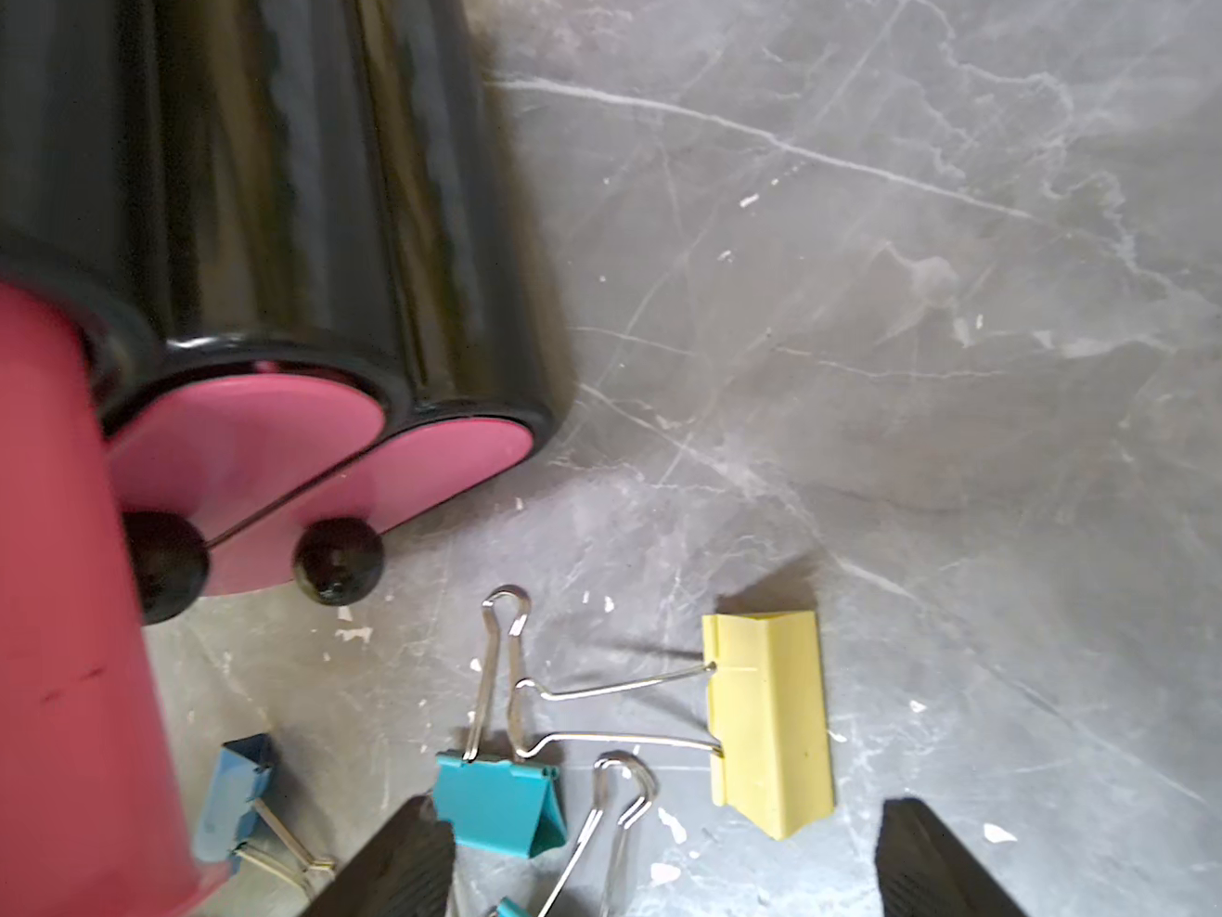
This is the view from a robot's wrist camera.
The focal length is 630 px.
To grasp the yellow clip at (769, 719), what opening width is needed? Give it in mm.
about 34 millimetres
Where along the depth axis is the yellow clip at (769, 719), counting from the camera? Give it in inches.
about 6.6 inches
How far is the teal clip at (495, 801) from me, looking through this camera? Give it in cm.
about 21.1 centimetres
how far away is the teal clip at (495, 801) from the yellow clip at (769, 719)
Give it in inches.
about 4.1 inches
